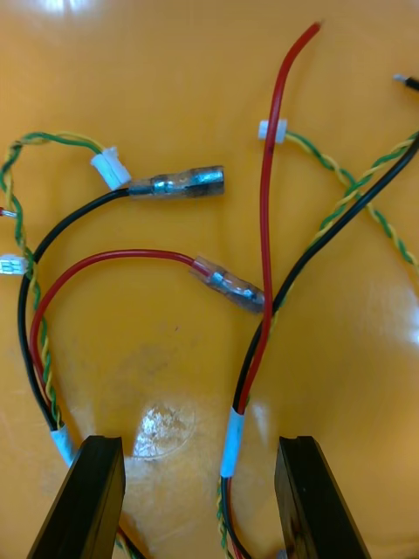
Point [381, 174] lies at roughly 8.2 cm from the camera.
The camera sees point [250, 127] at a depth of 7.9 cm.
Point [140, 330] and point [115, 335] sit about 0.7 cm from each other.
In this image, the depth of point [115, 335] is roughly 9.4 cm.
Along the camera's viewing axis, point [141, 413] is 10.2 cm out.
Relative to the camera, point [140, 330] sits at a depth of 9.4 cm.
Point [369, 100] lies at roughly 7.8 cm from the camera.
